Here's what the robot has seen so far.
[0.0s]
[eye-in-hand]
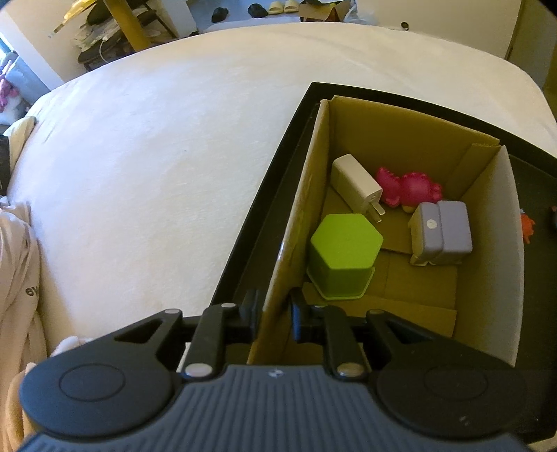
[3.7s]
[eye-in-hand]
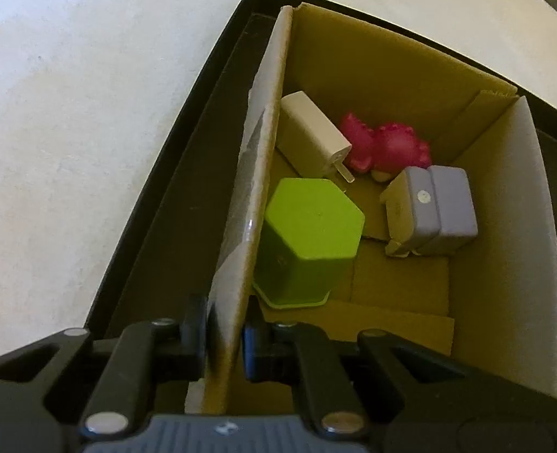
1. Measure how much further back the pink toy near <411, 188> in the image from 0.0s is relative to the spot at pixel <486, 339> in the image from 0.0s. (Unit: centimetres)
6.5
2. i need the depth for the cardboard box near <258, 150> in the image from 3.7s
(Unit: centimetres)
14.3
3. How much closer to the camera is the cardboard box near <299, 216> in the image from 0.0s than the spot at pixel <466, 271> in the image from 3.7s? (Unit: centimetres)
8.1
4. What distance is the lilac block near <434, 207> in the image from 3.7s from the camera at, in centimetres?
20.7
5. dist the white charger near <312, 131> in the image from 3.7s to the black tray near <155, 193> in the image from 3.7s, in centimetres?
9.4
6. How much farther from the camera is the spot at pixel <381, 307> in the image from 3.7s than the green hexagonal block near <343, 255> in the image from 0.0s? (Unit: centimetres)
6.4
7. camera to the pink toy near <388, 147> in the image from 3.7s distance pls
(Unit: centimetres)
22.3
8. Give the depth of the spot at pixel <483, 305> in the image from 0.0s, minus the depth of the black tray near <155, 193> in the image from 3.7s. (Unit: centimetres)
-8.1
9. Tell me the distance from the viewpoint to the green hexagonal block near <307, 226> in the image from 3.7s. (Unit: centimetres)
17.1
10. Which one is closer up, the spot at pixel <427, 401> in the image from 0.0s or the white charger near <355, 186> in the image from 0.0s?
spot at pixel <427, 401> in the image from 0.0s
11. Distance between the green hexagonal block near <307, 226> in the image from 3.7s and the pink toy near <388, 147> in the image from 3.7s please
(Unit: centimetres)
8.5
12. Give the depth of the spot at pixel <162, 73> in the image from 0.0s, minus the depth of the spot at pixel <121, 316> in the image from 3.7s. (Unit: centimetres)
20.8
